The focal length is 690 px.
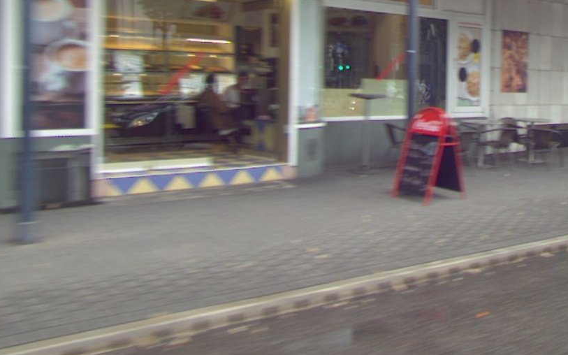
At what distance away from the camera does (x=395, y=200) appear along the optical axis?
8.10m

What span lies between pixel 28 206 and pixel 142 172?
125 cm

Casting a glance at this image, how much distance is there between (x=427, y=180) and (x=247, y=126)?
3011mm

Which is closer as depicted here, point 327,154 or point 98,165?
point 98,165

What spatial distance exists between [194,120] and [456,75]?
4.72m

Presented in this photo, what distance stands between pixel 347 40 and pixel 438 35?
3.17 meters

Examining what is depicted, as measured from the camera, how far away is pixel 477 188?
896 cm

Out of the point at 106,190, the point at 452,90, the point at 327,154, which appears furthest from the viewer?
the point at 452,90

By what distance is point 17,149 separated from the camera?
7.72 metres

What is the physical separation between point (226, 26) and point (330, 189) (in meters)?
5.66

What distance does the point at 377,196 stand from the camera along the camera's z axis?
27.5 feet

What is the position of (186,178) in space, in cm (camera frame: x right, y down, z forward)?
(-113, 0, 871)

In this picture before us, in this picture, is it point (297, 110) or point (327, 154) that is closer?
point (297, 110)

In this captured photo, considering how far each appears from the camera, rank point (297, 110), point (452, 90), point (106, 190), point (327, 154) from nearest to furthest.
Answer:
1. point (106, 190)
2. point (297, 110)
3. point (327, 154)
4. point (452, 90)

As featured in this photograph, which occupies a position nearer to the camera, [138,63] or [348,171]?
[348,171]

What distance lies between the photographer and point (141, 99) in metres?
11.9

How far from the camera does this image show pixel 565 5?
13.8 m

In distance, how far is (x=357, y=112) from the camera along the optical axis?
37.1ft

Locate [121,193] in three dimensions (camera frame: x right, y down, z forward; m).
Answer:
(-1.78, 0.16, 8.25)

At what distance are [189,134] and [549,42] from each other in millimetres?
7441

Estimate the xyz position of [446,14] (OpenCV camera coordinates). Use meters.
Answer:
(2.88, -2.78, 11.88)

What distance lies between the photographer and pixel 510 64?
1300 centimetres

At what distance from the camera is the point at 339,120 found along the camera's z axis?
10.9 metres
